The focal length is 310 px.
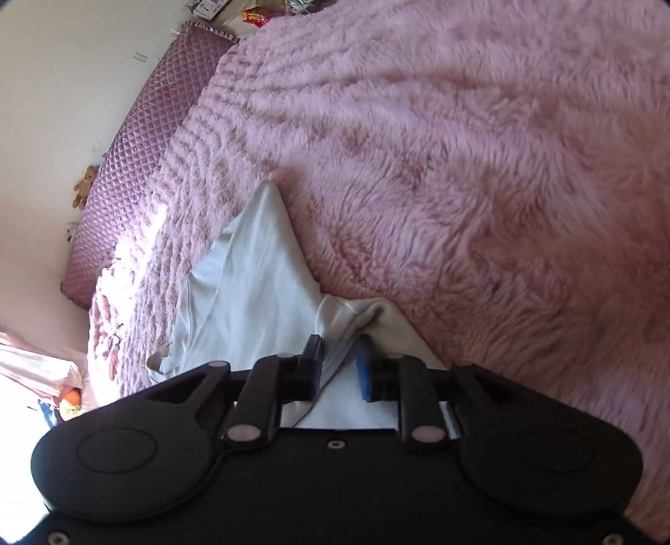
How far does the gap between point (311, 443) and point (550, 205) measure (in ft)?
0.377

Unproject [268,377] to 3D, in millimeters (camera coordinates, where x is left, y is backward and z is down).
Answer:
(19, -81, 30)

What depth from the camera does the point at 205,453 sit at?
0.047m

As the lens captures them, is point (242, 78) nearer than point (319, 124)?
No

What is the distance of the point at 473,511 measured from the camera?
0.035 metres

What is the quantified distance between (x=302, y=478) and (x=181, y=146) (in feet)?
5.449

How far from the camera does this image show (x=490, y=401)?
0.063 metres

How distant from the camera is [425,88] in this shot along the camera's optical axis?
167mm

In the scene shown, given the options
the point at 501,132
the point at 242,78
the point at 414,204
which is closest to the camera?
the point at 501,132

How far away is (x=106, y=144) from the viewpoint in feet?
5.009

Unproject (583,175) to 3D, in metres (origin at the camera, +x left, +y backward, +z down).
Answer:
(-0.093, -0.087, -0.036)

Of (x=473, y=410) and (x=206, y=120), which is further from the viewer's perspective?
(x=206, y=120)

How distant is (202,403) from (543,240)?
123mm

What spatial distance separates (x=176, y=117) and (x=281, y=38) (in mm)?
892

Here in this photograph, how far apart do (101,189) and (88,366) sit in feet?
3.474

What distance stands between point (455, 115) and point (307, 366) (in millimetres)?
144

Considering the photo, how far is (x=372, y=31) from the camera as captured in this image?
27.3 centimetres

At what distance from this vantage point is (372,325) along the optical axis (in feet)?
0.445

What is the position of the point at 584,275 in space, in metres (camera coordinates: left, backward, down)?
(-0.084, -0.083, 0.002)

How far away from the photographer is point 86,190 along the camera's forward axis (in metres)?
1.519

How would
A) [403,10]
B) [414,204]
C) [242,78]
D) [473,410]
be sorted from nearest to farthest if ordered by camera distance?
1. [473,410]
2. [414,204]
3. [403,10]
4. [242,78]

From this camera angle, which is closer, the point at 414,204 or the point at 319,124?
the point at 414,204

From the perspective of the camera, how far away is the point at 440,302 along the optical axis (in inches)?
5.09
